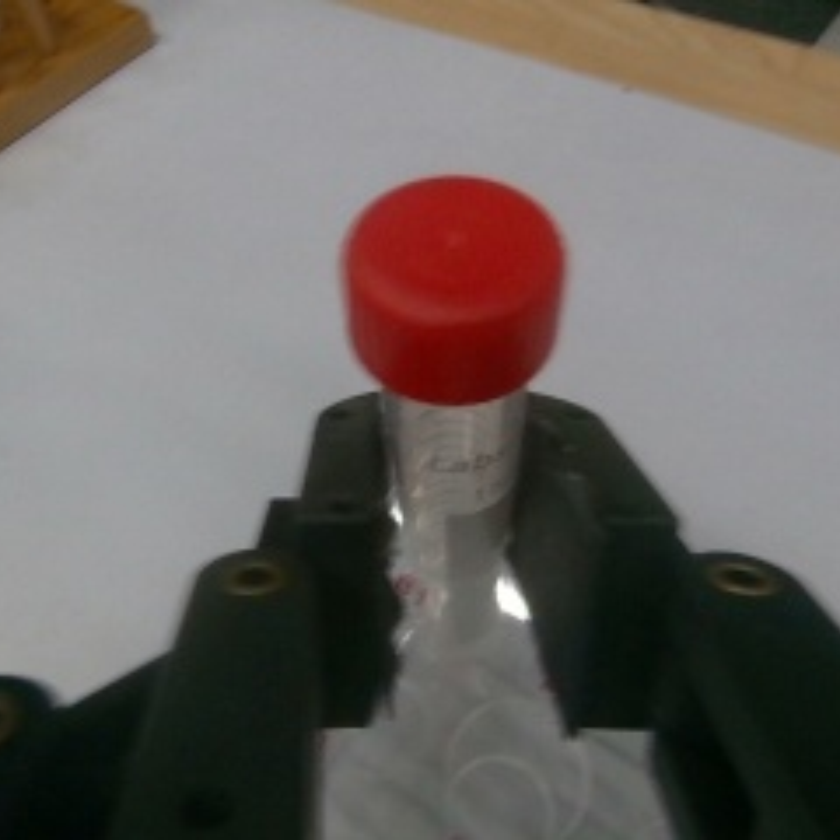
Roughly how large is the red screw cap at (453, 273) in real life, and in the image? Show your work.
Actual size ≈ 1.8 cm
Edge pixels: (453, 176), (453, 404)
Size in pixels = 404 - 176 = 228 px
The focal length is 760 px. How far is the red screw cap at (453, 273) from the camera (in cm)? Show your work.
Distance = focal length × actual size / size in pixels = 760 × 1.8 / 228 = 6.0 cm
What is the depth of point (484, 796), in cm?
15.3
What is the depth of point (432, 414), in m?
0.071
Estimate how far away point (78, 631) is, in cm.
18.2
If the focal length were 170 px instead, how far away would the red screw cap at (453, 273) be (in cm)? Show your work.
Distance = focal length × actual size / size in pixels = 170 × 1.8 / 228 = 1.3 cm
